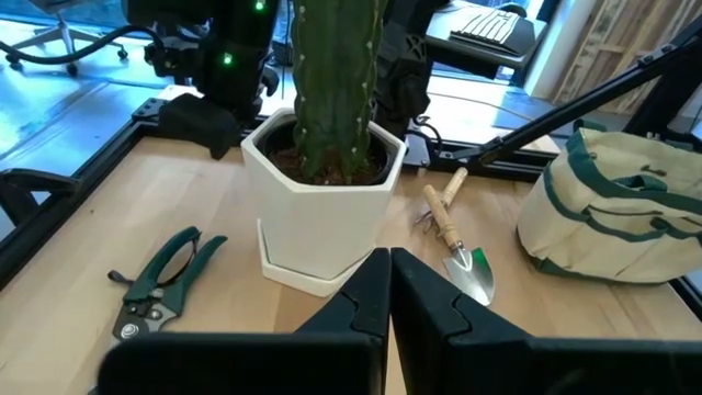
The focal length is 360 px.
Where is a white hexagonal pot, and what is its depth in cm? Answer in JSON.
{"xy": [320, 221], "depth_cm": 28.3}
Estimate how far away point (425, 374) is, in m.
0.069
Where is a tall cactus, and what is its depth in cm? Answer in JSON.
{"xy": [337, 25], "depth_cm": 23.0}
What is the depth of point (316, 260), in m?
0.325
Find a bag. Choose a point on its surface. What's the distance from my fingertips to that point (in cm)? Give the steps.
Where the fingertips would meet: at (387, 263), depth ≈ 11.0 cm
Bag: at (610, 221), depth ≈ 34.4 cm
Ahead = object depth - fingertip depth = 34.4 - 11.0 = 23.4 cm
Right of the fingertips ≈ 24.1 cm
Down from the fingertips ≈ 0.1 cm
Distance = √(ahead² + right² + down²) = √(23.4² + 24.1² + 0.1²) = 33.6 cm
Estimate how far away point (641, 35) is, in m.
2.747
